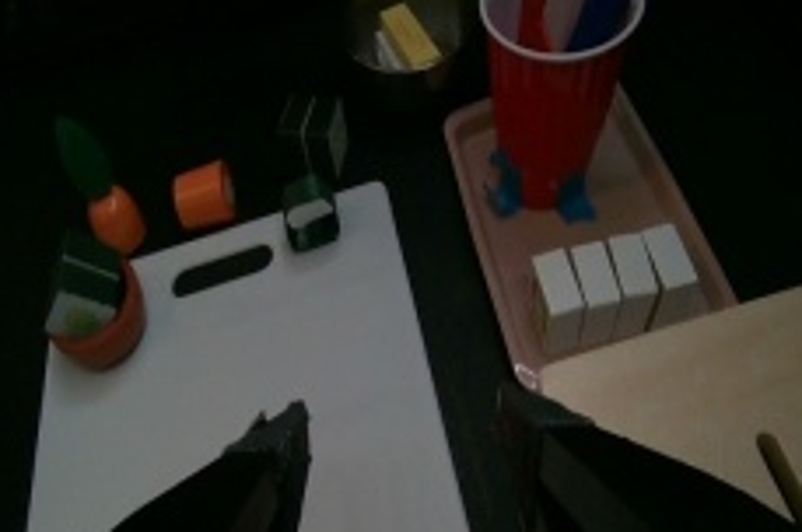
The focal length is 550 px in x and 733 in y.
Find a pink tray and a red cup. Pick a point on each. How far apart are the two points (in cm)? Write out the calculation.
Pink tray: at (681, 204), depth ≈ 39.2 cm
Red cup: at (562, 64), depth ≈ 32.7 cm
Offset across the image ≈ 11.9 cm
Depth offset = 39.2 - 32.7 = 6.5 cm
Straight-line distance = √(offset across the image² + depth offset²) = √(11.9² + 6.5²) = 13.6 cm
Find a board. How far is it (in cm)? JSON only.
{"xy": [362, 467], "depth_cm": 34.4}
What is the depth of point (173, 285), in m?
0.437
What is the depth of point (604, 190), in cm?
42.0
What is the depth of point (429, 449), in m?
0.344
